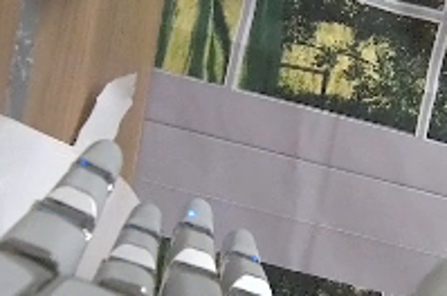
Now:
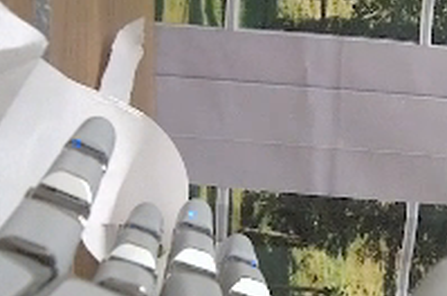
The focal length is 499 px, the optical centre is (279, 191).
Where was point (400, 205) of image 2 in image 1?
[375, 294]
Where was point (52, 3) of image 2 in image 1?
[36, 56]
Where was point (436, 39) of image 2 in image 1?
[432, 134]
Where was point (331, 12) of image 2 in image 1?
[331, 89]
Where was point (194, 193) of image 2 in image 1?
hidden
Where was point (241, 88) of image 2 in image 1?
[230, 148]
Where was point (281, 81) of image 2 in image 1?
[272, 149]
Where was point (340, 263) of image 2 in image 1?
out of view
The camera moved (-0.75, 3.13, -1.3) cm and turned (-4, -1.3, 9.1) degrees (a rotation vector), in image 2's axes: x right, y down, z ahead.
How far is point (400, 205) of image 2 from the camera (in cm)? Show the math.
Same point in image 1: (375, 294)
Lens distortion: small, but non-square pixels can throw off triangulation
Estimated depth ≈ 52.9 cm
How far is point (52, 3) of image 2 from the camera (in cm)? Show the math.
Same point in image 1: (36, 56)
Lens distortion: small, but non-square pixels can throw off triangulation
Estimated depth ≈ 26.8 cm
